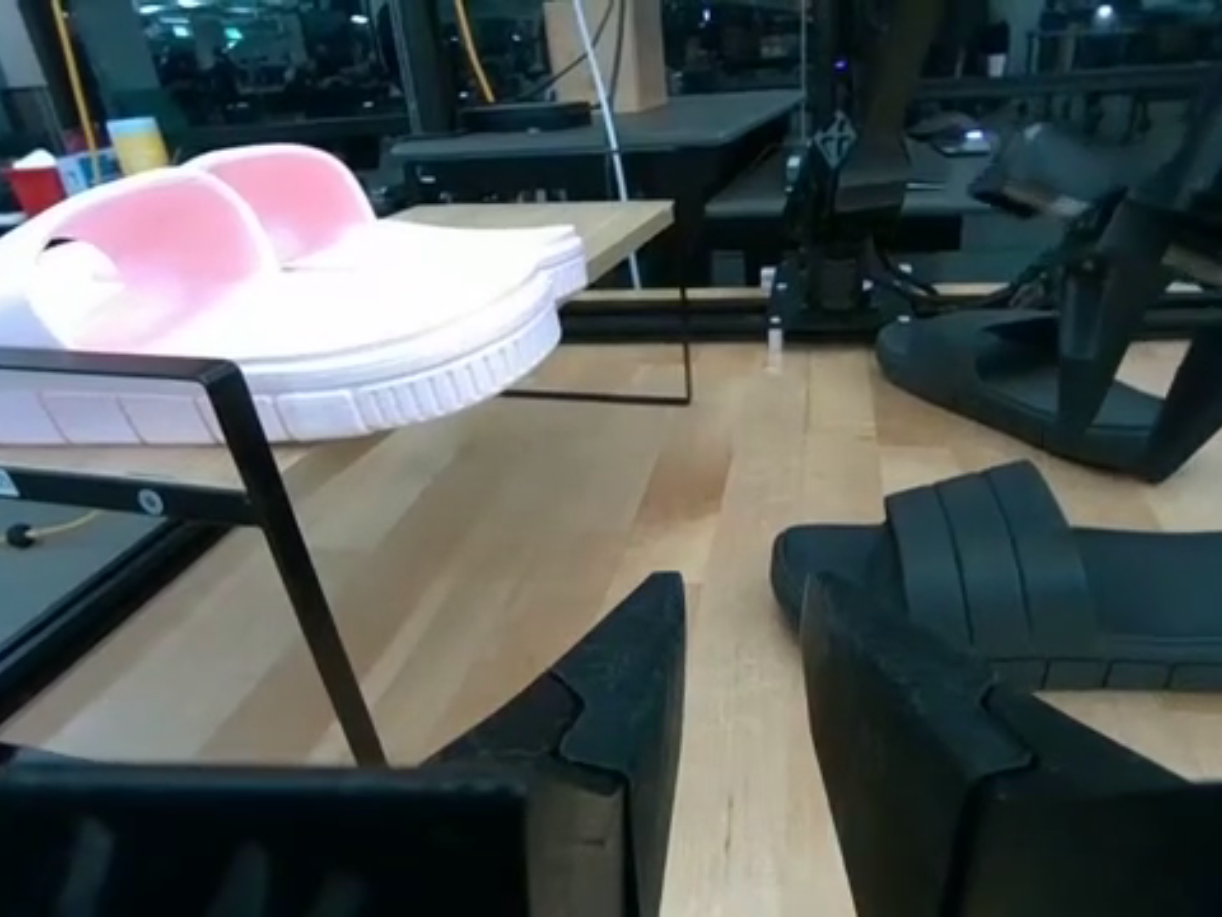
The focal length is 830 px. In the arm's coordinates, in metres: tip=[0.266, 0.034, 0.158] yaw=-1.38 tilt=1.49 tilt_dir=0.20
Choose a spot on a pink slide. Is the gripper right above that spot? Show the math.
Pink slide: at (141, 271)
Where the gripper would land: below the picture
Error right in the picture ≈ -0.191 m
Error up in the picture ≈ 0.188 m
Picture right, in the arm's axes = (cos(yaw), sin(yaw)) = (cos(-1.38), sin(-1.38)) = (0.190, -0.982)
Picture up, in the arm's axes = (-sin(yaw), cos(yaw)) = (0.982, 0.190)
Move = error right × picture right + error up × picture up = -0.191 × (0.190, -0.982) + 0.188 × (0.982, 0.190) = (0.148, 0.223) m
Target = tip + move = (0.266, 0.034) + (0.148, 0.223) = (0.414, 0.257) m
Distance to move = √(0.148² + 0.223²) = 0.268 m
Lined up (within 0.02 m)? 0.268 ≥ 0.02, so no
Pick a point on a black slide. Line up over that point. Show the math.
Black slide: at (1085, 607)
Where the gripper would land: below the picture
Error right in the picture ≈ 0.140 m
Error up in the picture ≈ 0.172 m
Picture right, in the arm's axes = (cos(yaw), sin(yaw)) = (cos(-1.38), sin(-1.38)) = (0.190, -0.982)
Picture up, in the arm's axes = (-sin(yaw), cos(yaw)) = (0.982, 0.190)
Move = error right × picture right + error up × picture up = 0.140 × (0.190, -0.982) + 0.172 × (0.982, 0.190) = (0.196, -0.105) m
Target = tip + move = (0.266, 0.034) + (0.196, -0.105) = (0.462, -0.071) m
Distance to move = √(0.196² + (-0.105)²) = 0.222 m
Lined up already (within 0.02 m)? 0.222 ≥ 0.02, so no
